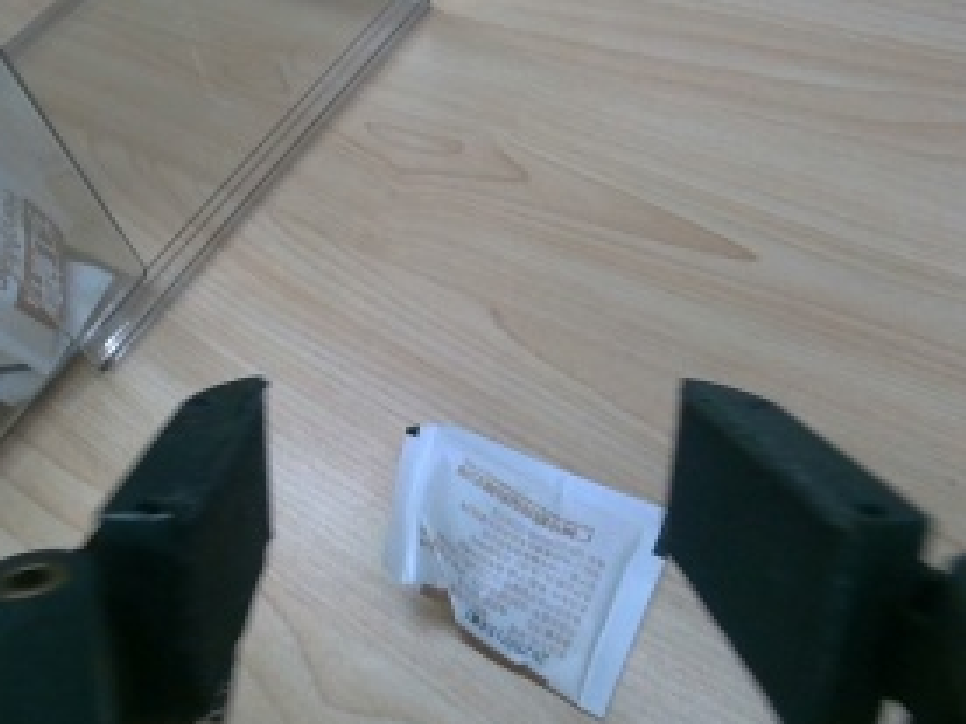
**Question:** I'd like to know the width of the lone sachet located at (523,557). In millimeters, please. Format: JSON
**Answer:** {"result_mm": 62}

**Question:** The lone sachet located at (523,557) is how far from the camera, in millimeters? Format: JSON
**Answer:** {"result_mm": 181}

